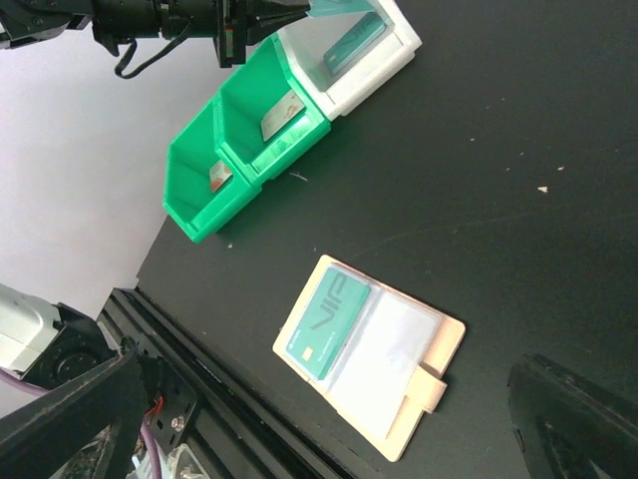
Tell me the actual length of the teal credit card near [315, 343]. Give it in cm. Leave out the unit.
8.8

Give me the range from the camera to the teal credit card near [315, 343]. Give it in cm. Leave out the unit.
33.7

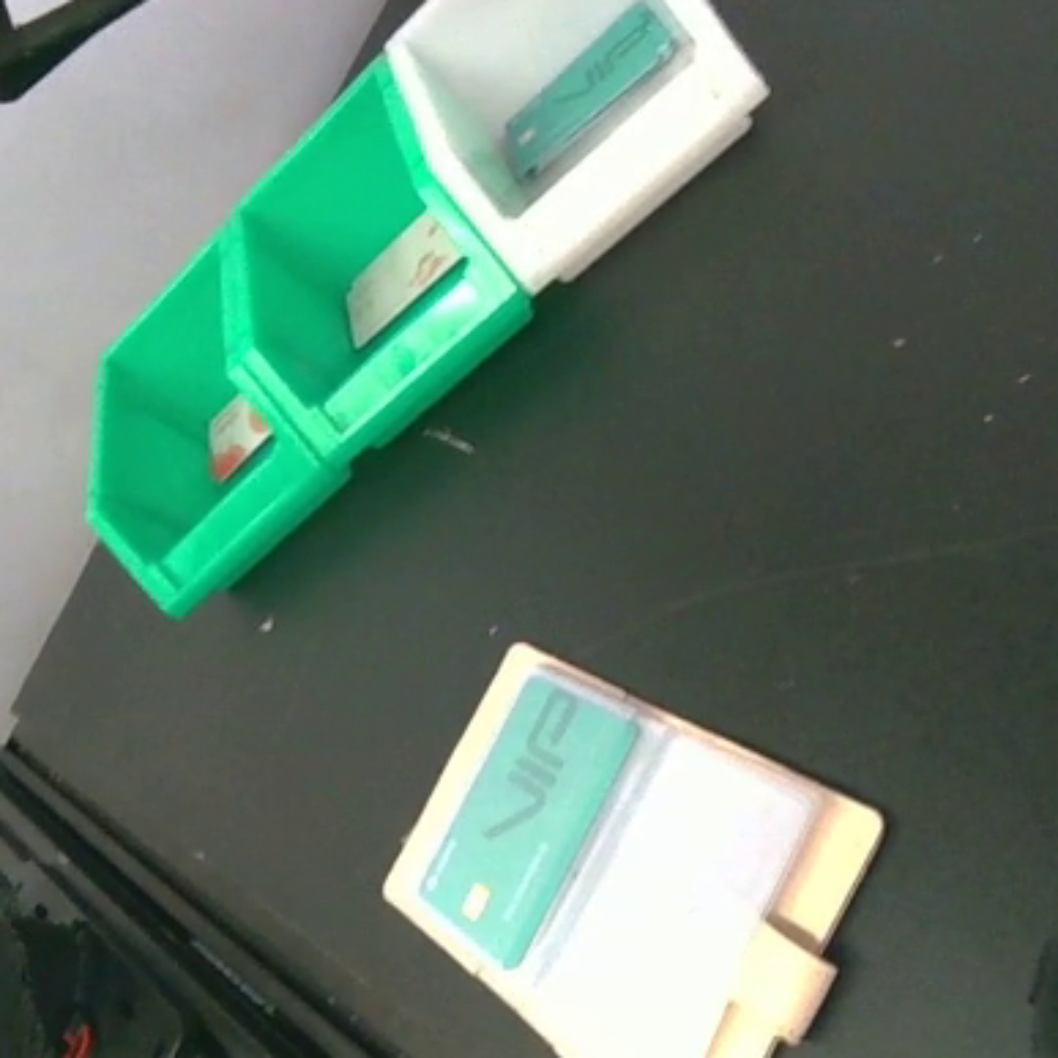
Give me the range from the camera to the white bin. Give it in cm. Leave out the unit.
52.9

